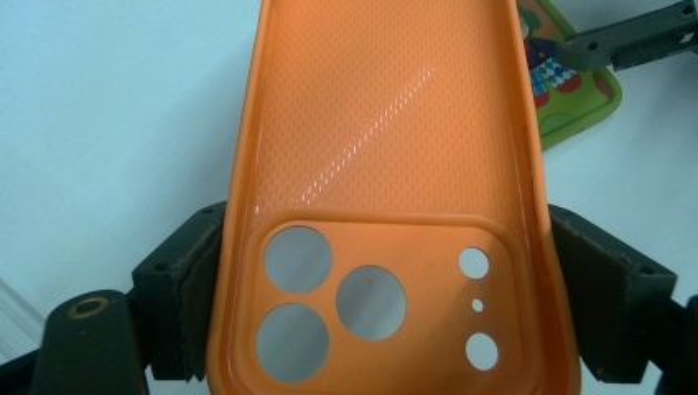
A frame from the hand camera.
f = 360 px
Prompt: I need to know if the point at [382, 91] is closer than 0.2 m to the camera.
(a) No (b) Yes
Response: (b)

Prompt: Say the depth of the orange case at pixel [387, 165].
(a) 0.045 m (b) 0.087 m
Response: (b)

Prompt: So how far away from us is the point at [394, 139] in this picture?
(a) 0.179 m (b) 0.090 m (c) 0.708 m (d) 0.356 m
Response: (b)

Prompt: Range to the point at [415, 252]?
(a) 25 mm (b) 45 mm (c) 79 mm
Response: (c)

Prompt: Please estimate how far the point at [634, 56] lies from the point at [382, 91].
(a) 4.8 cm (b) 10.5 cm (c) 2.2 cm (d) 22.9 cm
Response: (b)

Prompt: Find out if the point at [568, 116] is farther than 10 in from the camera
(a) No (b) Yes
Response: (a)

